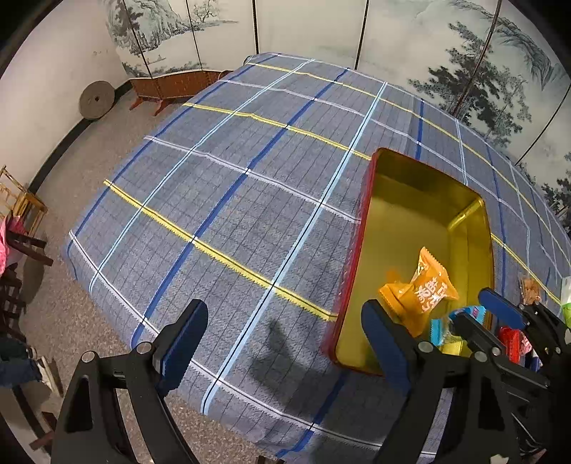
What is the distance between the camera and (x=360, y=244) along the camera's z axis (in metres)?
0.18

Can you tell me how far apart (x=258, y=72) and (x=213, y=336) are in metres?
0.53

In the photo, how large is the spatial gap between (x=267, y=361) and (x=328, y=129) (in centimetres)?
32.6

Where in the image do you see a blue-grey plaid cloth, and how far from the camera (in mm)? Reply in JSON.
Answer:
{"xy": [232, 200], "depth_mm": 254}

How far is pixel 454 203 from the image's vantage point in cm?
24.4

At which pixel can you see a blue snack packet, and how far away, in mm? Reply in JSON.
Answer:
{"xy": [437, 332], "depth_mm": 160}

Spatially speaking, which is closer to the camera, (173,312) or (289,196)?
(173,312)

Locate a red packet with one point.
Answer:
(513, 343)

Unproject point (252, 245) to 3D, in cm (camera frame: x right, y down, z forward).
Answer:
(-3.4, 0.3, 23.1)

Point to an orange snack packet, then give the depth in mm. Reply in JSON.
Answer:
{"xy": [424, 289], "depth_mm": 166}

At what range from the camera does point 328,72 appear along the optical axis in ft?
1.33

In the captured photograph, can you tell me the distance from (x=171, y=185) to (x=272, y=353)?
9.63 inches

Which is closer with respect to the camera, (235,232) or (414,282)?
(414,282)

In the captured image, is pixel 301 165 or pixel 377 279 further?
pixel 301 165

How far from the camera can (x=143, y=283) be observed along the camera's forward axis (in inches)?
8.32

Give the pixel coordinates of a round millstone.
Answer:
[96,100]

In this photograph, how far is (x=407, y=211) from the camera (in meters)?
0.25

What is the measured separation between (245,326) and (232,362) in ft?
0.13

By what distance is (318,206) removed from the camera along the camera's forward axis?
250 mm

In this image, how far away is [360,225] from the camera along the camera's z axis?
0.19 meters

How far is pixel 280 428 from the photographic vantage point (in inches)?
6.09

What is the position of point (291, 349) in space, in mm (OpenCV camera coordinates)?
(6, 101, 189)
